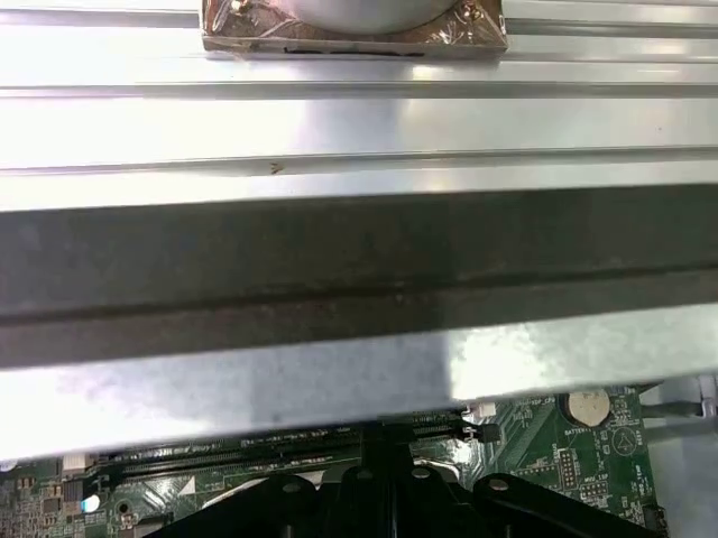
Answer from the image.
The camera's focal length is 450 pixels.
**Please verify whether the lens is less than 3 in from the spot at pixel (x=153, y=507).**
No.

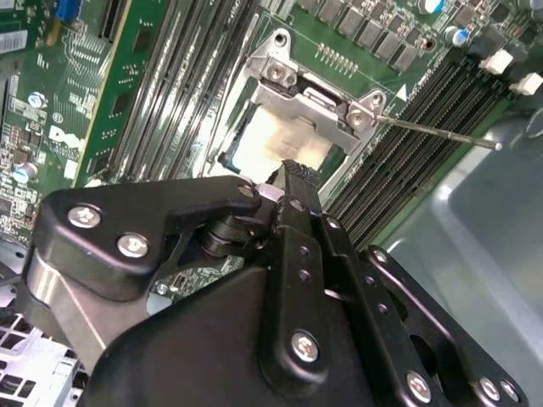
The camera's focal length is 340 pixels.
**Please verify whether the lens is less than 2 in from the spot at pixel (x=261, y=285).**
No.

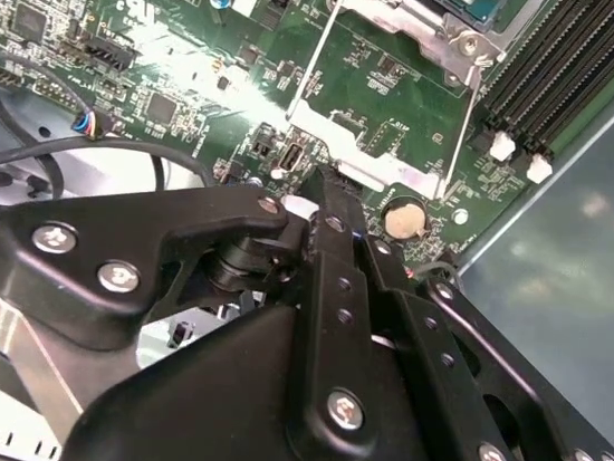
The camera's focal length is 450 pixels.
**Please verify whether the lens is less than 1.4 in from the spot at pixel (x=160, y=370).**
No.

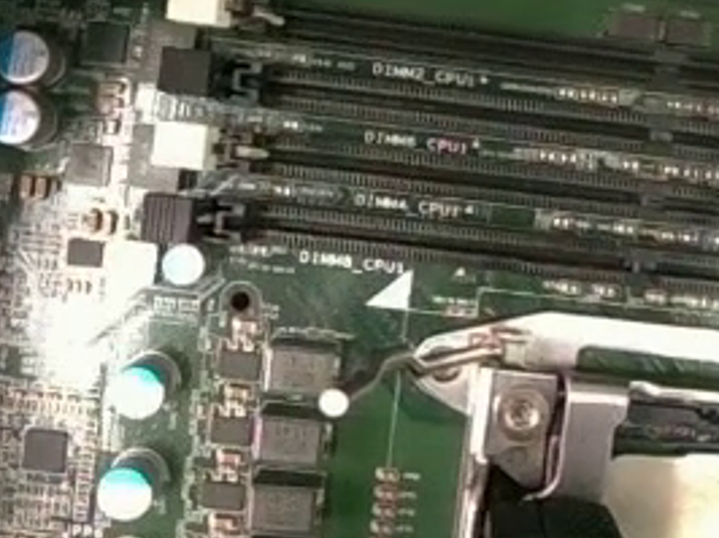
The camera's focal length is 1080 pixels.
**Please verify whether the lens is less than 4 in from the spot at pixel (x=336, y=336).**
No.

